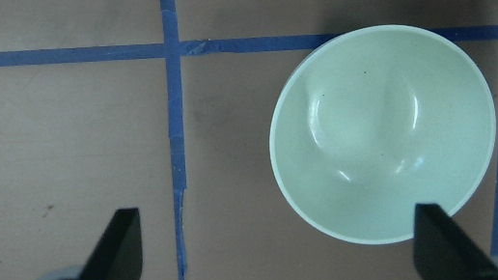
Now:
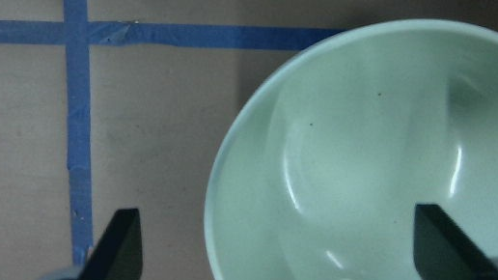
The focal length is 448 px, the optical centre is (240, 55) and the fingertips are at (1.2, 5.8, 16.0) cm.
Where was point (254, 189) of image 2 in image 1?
[293, 137]
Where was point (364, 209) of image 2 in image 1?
[361, 147]
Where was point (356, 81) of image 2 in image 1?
[350, 65]
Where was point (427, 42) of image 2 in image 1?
[390, 38]
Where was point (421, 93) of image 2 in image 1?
[391, 69]
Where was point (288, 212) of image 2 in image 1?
[315, 152]
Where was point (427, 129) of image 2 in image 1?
[396, 92]
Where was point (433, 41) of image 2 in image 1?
[394, 37]
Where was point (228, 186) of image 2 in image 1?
[281, 138]
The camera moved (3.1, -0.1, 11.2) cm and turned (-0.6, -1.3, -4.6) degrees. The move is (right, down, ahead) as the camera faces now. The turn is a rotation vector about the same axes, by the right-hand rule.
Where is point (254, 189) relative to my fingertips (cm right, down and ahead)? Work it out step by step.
Same point in image 1: (293, 137)
Lens distortion: small
Corrected for the turn = (293, 137) rotated by (0.6, 1.3, 4.6) degrees = (297, 137)
Parallax in y = 137 − 189 = -52 px
Pixels from centre = 137 − 55 = 82 px
Depth = (focal length × move down − pixels from centre × move ahead) / parallax = (448 × (-0.1) − 82 × 11.2) / (-52) = (-44.8 − 918.4) / (-52) = -963.2 / (-52) = 18.5 cm
Right of the camera = (x − centre x) × depth / focal length = (254 − 240) × 18.5 / 448 = 0.6 cm
Down from the camera = (y − centre y) × depth / focal length = (189 − 55) × 18.5 / 448 = 5.5 cm
Offset = (right, down, depth) − fingertips = (0.6, 5.5, 18.5) − (1.2, 5.8, 16.0) = (-0.6, -0.3, 2.5) cm
Between the fingers? no
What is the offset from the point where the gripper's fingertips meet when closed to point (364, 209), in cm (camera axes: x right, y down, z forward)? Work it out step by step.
Same point in image 1: (361, 147)
Lens distortion: small
Corrected for the turn = (361, 147) rotated by (0.6, 1.3, 4.6) degrees = (364, 153)
Parallax in y = 153 − 209 = -56 px
Pixels from centre = 153 − 55 = 98 px
Depth = (focal length × move down − pixels from centre × move ahead) / parallax = (448 × (-0.1) − 98 × 11.2) / (-56) = (-44.8 − 1097.6) / (-56) = -1142.4 / (-56) = 20.4 cm
Right of the camera = (x − centre x) × depth / focal length = (364 − 240) × 20.4 / 448 = 5.6 cm
Down from the camera = (y − centre y) × depth / focal length = (209 − 55) × 20.4 / 448 = 7.0 cm
Offset = (right, down, depth) − fingertips = (5.6, 7.0, 20.4) − (1.2, 5.8, 16.0) = (4.4, 1.2, 4.4) cm
Between the fingers? no
